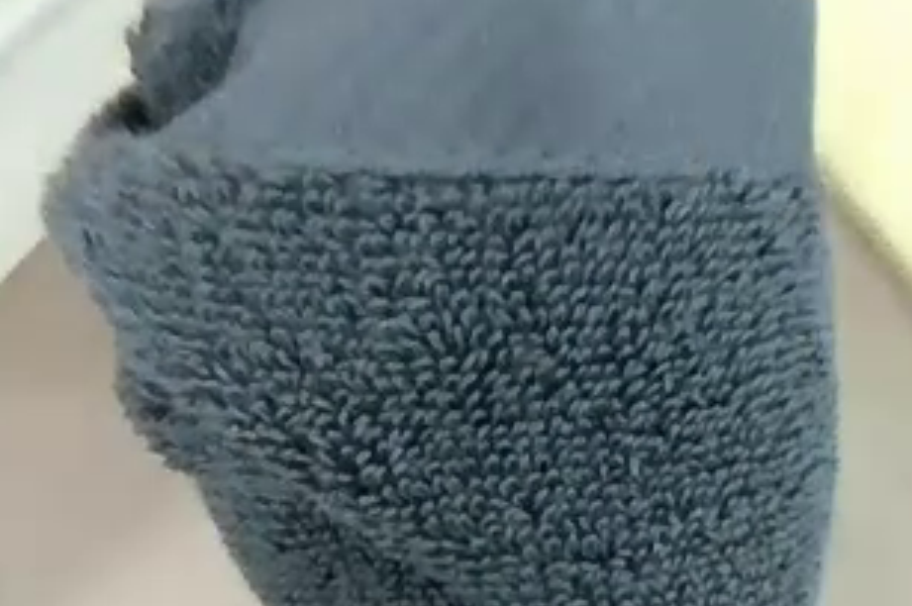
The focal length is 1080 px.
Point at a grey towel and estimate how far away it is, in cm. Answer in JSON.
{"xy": [435, 218], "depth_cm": 7.9}
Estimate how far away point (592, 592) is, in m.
0.092
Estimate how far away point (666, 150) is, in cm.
8.2
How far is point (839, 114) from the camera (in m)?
0.319
